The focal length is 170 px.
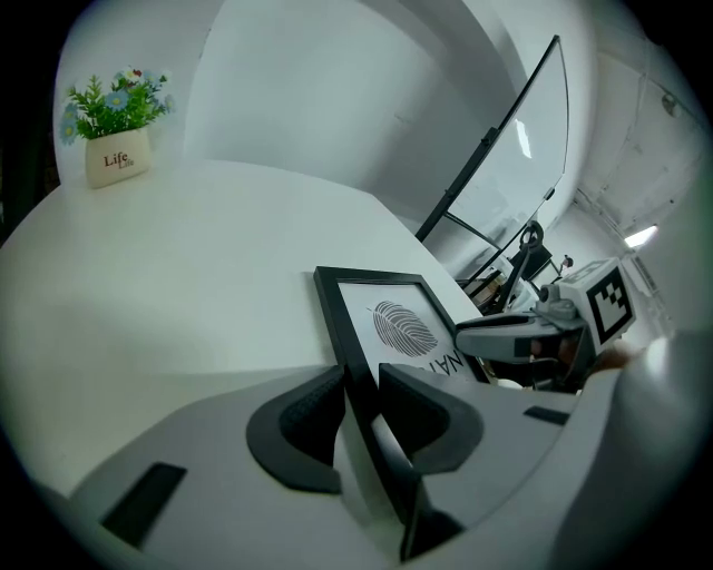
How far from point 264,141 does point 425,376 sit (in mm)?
647

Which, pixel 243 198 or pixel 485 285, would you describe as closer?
pixel 243 198

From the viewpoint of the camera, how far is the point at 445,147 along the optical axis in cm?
61.7

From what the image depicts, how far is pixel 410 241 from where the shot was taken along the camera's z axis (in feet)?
1.178

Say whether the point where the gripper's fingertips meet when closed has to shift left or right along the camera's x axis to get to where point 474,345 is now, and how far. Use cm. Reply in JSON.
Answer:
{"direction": "right", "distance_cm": 10.2}

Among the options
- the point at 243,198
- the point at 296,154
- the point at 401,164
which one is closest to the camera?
the point at 243,198

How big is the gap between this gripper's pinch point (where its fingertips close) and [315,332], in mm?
46

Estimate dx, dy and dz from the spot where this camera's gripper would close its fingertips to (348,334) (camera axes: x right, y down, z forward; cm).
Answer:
(-1.6, -1.6, 0.9)

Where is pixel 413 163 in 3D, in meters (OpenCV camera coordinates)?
(0.243, -0.542, 0.642)

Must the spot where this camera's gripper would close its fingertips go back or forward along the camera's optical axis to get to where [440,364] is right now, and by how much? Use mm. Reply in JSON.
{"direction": "forward", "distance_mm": 34}

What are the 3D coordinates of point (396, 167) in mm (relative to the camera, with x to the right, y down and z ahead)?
(157, -502, 634)

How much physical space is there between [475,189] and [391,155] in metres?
0.351

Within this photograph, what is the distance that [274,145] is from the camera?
39.9 centimetres

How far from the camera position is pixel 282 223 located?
0.639 ft

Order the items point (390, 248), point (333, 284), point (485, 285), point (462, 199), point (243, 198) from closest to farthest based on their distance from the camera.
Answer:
1. point (333, 284)
2. point (243, 198)
3. point (390, 248)
4. point (462, 199)
5. point (485, 285)

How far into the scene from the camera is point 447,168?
721 mm

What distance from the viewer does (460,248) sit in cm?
150.4

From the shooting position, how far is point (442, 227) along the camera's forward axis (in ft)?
3.652

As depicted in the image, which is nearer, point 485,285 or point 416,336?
point 416,336

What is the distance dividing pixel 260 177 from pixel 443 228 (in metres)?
1.202

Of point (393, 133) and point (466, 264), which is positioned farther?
point (466, 264)

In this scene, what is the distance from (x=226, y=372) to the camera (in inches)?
3.00

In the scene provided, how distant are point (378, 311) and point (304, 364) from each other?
0.081m

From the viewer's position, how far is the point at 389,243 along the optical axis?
0.296 m

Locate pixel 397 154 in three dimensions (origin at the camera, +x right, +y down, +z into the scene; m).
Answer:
(0.154, -0.534, 0.585)

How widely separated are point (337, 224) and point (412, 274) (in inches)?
5.47

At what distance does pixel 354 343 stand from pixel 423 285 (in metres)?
0.141
